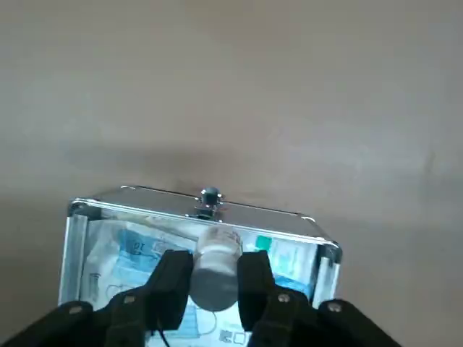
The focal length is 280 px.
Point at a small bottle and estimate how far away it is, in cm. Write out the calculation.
Position in the image: (219, 247)
Edge pixels: (194, 265), (236, 270)
Size in the image = sqrt((236 - 194)^2 + (270 - 265)^2) = 42 px
True size ≈ 2.0 cm
Distance = focal length * true size / size in the image = 280 * 2.0 / 42 = 13.3 cm
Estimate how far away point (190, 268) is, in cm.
13.1
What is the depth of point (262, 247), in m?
0.265
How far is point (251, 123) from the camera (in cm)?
35.7
